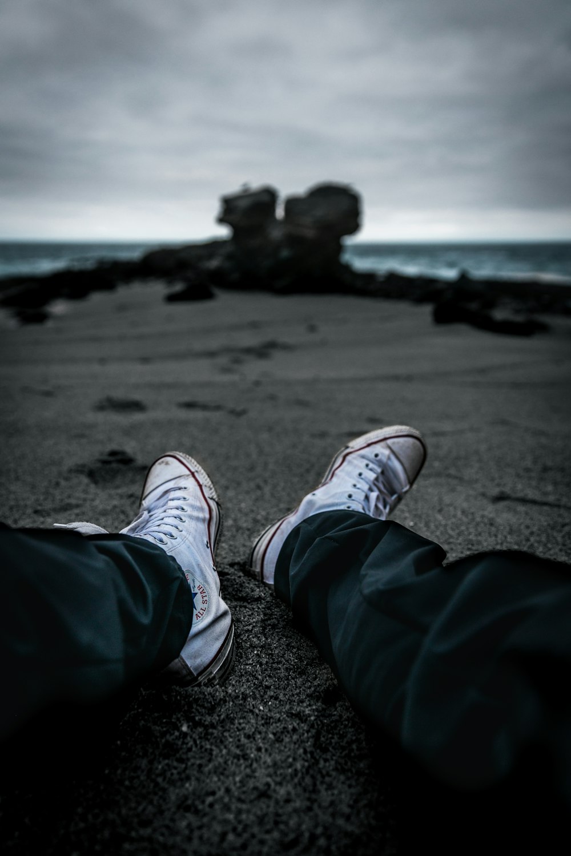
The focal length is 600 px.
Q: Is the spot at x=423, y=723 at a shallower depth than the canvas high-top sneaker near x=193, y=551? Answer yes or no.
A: yes
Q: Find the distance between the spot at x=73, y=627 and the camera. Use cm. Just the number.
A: 51.4
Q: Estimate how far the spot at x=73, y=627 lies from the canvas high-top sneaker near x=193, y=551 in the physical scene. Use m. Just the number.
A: 0.231
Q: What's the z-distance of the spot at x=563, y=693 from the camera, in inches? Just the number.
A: 17.3
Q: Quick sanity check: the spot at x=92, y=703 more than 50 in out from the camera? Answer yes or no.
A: no
